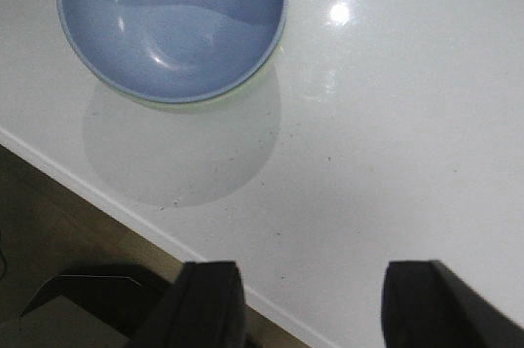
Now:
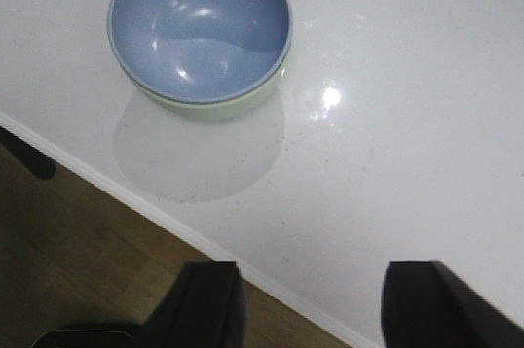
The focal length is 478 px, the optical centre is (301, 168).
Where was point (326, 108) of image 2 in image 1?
[330, 91]
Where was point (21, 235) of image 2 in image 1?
[20, 176]
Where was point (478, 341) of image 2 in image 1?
on the gripper
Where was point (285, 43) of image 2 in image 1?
[279, 23]
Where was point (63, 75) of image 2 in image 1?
[20, 50]
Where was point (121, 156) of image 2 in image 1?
[91, 151]
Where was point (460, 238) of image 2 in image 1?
[479, 251]
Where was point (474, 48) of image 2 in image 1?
[509, 12]
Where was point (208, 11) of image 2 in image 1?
out of view
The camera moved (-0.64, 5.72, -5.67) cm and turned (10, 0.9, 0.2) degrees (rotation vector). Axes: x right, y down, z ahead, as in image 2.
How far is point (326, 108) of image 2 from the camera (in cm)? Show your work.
In image 1: (330, 91)
Lens distortion: small
Corrected for the turn = (330, 91) rotated by (-10, -0.9, -0.2) degrees = (322, 175)
Parallax in y = 175 - 108 = 67 px
Pixels from centre = 175 - 168 = 7 px
Depth = (focal length * move down - pixels from centre * move ahead) / parallax = (478 * 5.72 - 7 * (-5.67)) / 67 = (2734.16 - (-39.69)) / 67 = 2773.85 / 67 = 41.4 cm
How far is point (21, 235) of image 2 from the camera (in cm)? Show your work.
In image 1: (20, 176)
Lens distortion: small
Corrected for the turn = (20, 176) rotated by (-10, -0.9, -0.2) degrees = (5, 262)
Parallax in y = 262 - 235 = 27 px
Pixels from centre = 262 - 168 = 94 px
Depth = (focal length * move down - pixels from centre * move ahead) / parallax = (478 * 5.72 - 94 * (-5.67)) / 27 = (2734.16 - (-532.98)) / 27 = 3267.14 / 27 = 121.0 cm
